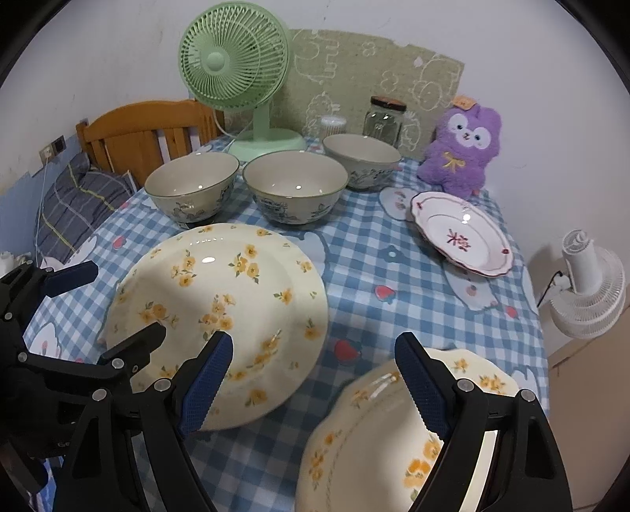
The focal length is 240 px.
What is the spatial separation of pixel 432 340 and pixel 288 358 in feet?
0.482

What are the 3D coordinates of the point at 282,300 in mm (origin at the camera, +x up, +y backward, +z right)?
(-27, -214, -27)

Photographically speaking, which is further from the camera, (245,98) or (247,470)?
(245,98)

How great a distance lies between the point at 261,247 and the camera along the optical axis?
9.40 inches

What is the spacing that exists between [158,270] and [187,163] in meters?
0.175

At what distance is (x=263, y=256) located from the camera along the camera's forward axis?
23.8 cm

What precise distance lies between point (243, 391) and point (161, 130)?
33.32 inches

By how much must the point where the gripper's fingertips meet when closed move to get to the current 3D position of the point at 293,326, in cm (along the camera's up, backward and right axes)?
(-0.7, -5.7, -1.7)

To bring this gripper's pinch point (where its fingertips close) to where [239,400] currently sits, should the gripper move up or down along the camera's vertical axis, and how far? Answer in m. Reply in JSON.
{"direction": "down", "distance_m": 0.051}

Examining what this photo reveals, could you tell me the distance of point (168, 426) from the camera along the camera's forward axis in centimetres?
5.1

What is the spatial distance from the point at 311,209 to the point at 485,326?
0.800 feet

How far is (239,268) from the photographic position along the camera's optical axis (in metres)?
0.243

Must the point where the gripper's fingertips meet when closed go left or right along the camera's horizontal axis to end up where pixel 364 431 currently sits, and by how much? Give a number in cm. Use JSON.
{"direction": "right", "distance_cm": 3.7}

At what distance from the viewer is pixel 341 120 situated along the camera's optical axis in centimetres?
43.4

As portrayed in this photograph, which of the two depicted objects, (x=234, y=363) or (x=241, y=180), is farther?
(x=241, y=180)

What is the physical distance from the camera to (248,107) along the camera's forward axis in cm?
34.5

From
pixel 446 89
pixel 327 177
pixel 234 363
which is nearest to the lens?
pixel 234 363

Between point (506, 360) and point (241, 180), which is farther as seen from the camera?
point (241, 180)

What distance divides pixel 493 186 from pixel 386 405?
583mm

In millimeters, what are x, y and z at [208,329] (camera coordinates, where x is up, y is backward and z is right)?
(-53, -202, -96)

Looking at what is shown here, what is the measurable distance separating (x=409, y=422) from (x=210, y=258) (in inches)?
9.75

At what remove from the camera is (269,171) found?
0.301 metres

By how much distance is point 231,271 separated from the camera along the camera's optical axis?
24.2 centimetres

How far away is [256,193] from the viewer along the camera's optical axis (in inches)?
9.55

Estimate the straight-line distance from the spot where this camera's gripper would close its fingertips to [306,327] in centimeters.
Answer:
5.5

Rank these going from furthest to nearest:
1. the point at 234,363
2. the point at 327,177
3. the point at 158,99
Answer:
the point at 158,99
the point at 327,177
the point at 234,363

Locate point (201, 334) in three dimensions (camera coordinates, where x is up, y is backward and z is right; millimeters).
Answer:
(-58, -198, -101)
